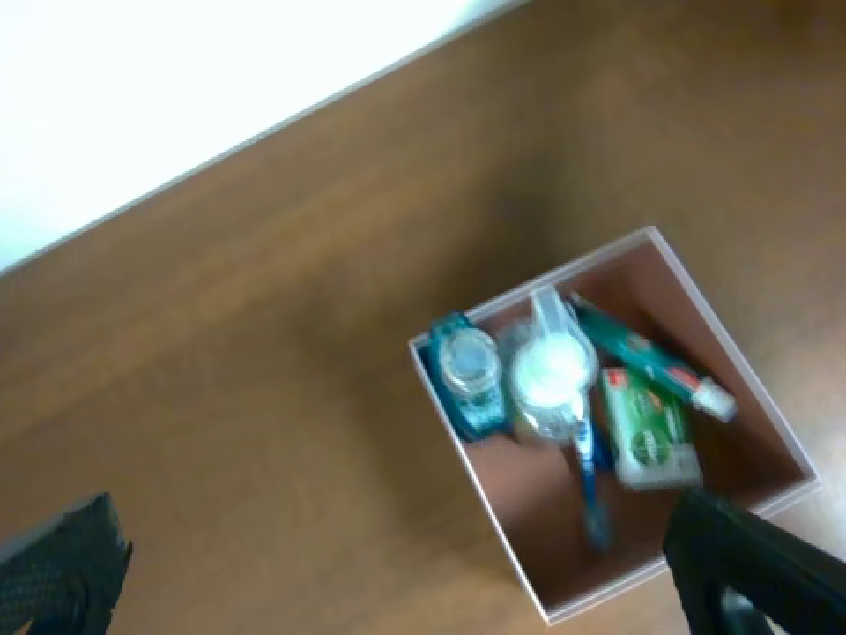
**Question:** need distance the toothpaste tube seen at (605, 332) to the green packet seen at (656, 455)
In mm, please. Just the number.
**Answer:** 98

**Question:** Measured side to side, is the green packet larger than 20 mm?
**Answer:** Yes

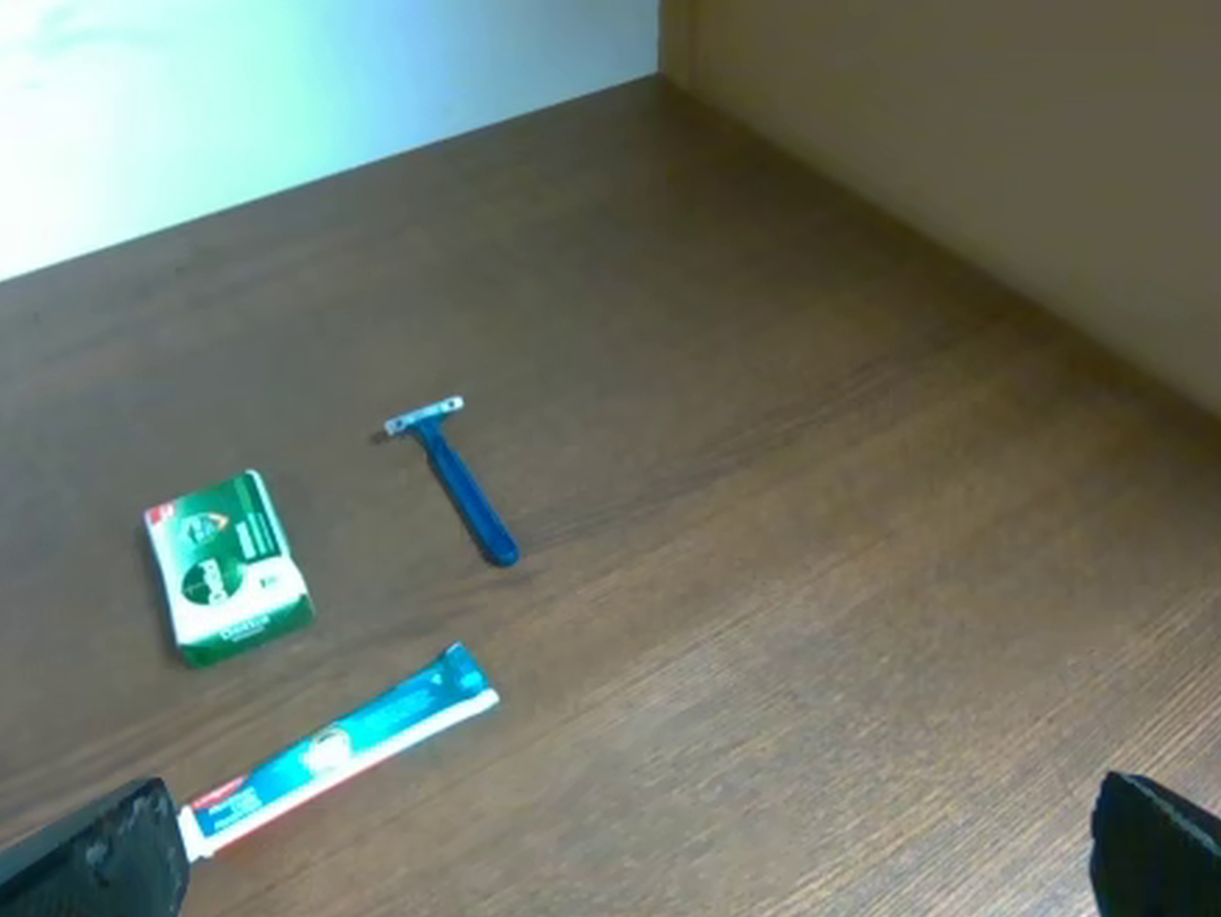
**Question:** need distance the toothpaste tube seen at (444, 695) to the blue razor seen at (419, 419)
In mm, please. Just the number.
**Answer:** 174

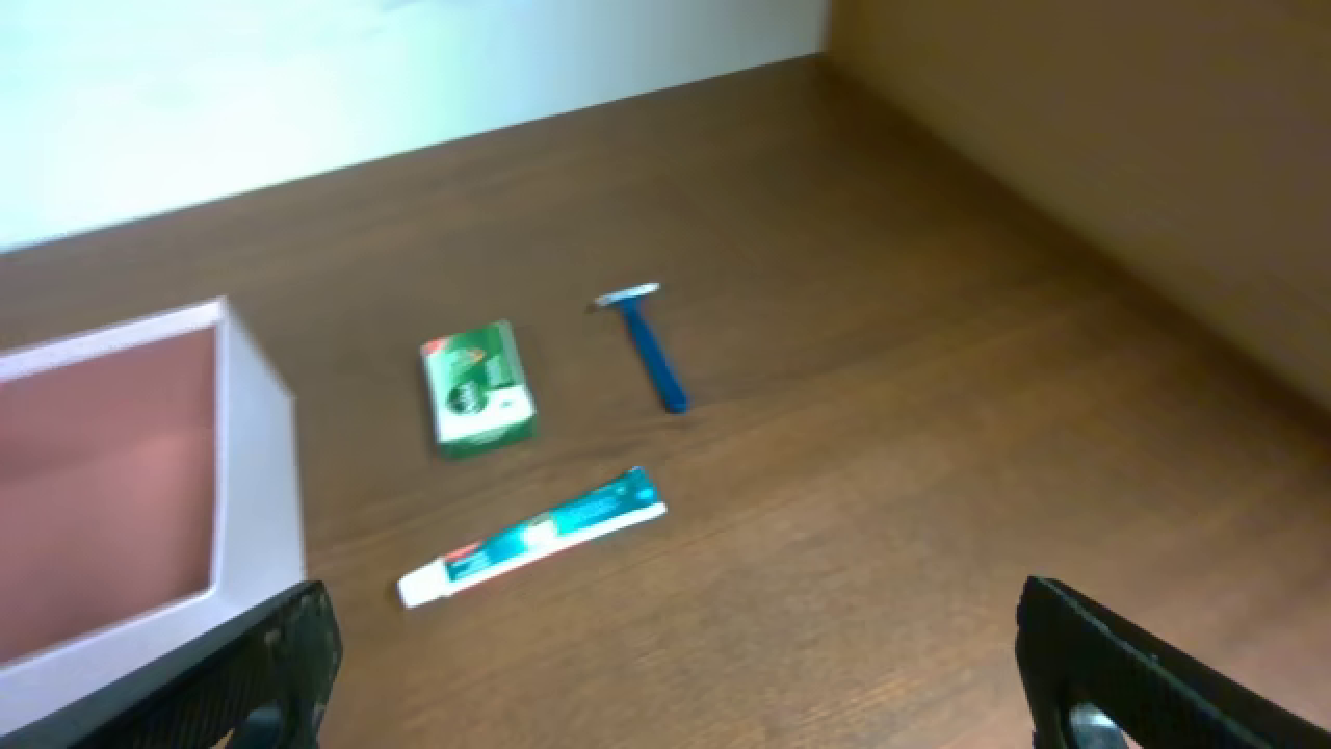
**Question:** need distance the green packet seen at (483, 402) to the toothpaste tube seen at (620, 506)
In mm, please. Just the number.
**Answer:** 109

